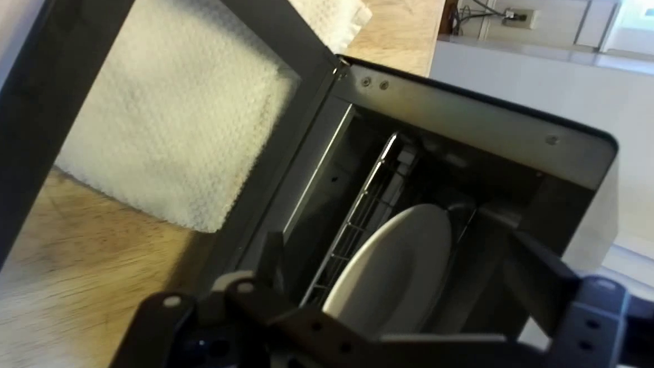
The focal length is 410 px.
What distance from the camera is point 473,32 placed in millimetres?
1973

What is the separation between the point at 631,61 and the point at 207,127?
1797mm

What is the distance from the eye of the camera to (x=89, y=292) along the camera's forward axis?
25.5 cm

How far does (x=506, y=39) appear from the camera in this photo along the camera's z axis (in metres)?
1.880

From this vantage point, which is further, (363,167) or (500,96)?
(500,96)

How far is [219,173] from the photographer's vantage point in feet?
0.863

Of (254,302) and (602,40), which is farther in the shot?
(602,40)

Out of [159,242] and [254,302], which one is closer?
[254,302]

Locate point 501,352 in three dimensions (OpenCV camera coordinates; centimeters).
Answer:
(3.9, 3.8, 9.2)

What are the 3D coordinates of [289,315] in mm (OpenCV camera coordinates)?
(-9, 31, 95)

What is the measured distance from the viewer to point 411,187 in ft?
1.251

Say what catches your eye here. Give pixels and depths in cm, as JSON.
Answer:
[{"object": "white plate", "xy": [394, 267], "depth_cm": 33.6}]

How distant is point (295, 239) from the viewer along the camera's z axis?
351mm

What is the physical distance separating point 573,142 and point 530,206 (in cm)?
4.0

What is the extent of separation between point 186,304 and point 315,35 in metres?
0.206

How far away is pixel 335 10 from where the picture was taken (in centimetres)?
29.3

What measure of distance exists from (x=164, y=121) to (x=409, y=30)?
0.253m

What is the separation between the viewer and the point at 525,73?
1.173 metres
